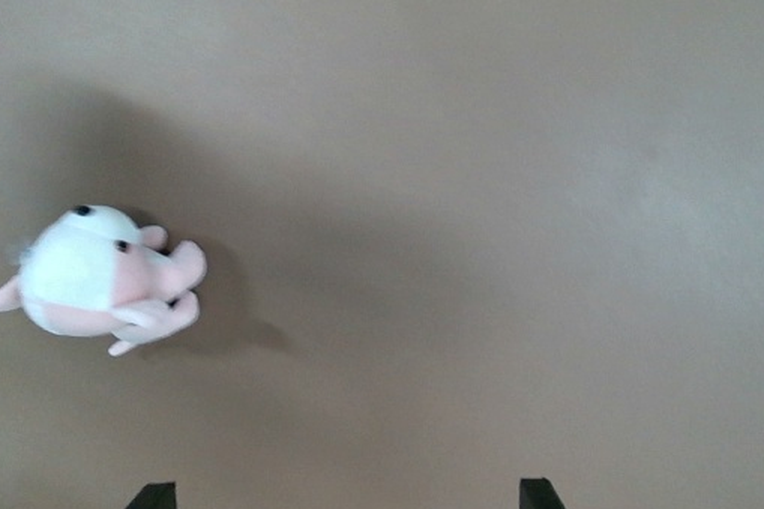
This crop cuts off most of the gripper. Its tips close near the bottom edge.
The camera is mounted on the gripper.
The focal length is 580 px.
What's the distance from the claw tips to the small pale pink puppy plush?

395 mm.

